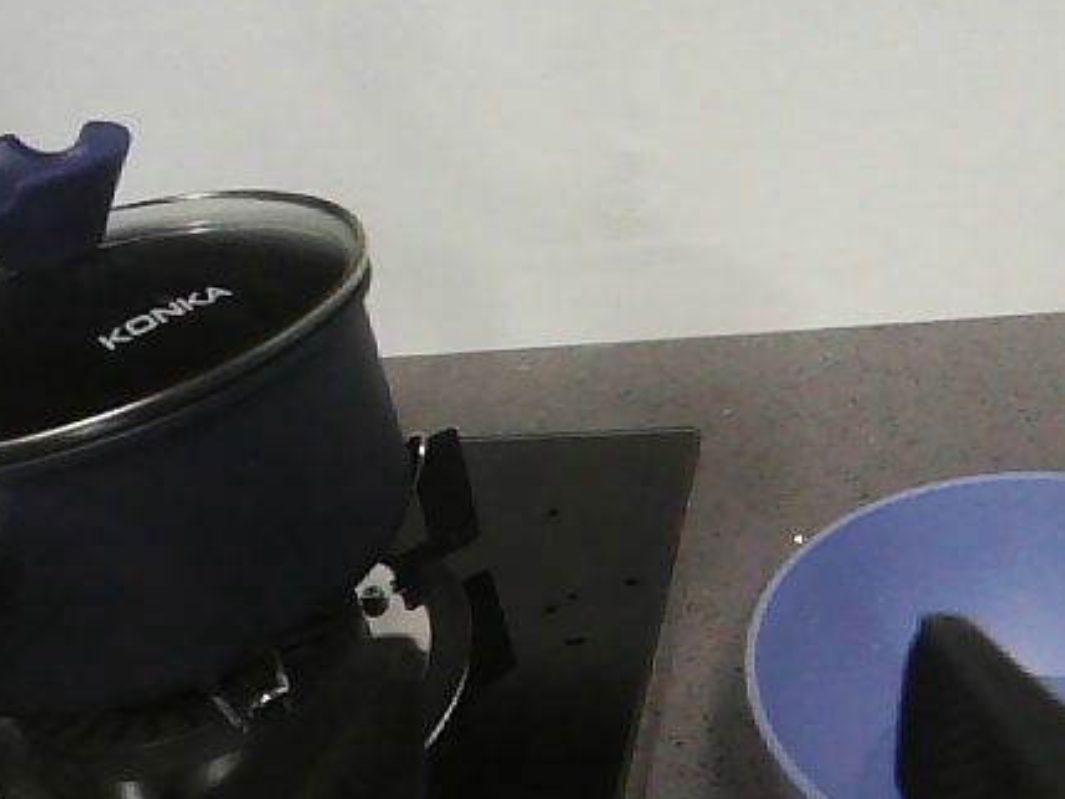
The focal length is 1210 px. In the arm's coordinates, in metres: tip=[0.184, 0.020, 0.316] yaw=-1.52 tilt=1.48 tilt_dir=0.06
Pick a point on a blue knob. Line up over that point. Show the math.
Blue knob: at (28, 207)
Where the gripper would land: below the picture
Offset right in the picture ≈ -0.167 m
Offset up in the picture ≈ 0.224 m
Picture right, in the arm's axes = (cos(yaw), sin(yaw)) = (cos(-1.52), sin(-1.52)) = (0.051, -0.999)
Picture up, in the arm's axes = (-sin(yaw), cos(yaw)) = (0.999, 0.051)
Move = offset right × picture right + offset up × picture up = -0.167 × (0.051, -0.999) + 0.224 × (0.999, 0.051) = (0.215, 0.178) m
Target = tip + move = (0.184, 0.020) + (0.215, 0.178) = (0.399, 0.198) m
Length of the move = √(0.215² + 0.178²) = 0.279 m
Already lined up (within 0.02 m)? 0.279 ≥ 0.02, so no
